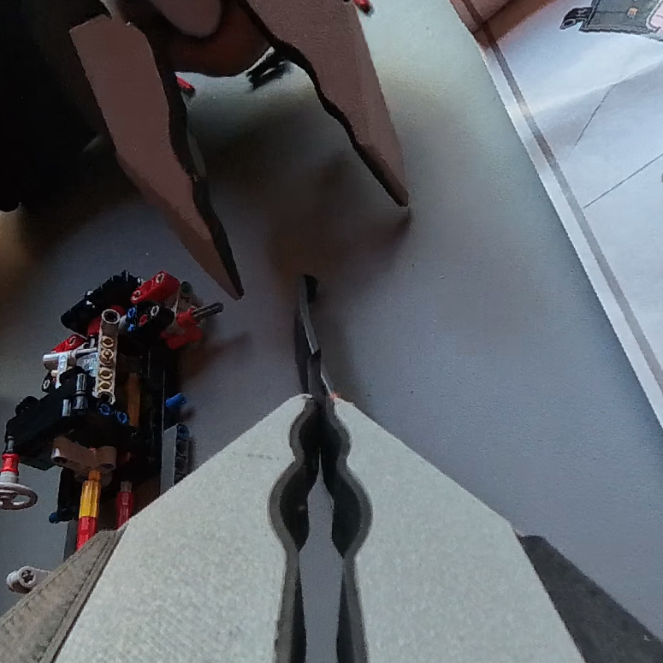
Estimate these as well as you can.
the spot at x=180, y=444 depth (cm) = 27.7
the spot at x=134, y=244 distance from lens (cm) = 39.5
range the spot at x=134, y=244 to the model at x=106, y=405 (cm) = 14.8
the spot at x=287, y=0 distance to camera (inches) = 9.8
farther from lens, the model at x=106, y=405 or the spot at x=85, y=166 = spot at x=85, y=166
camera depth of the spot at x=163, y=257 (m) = 0.368
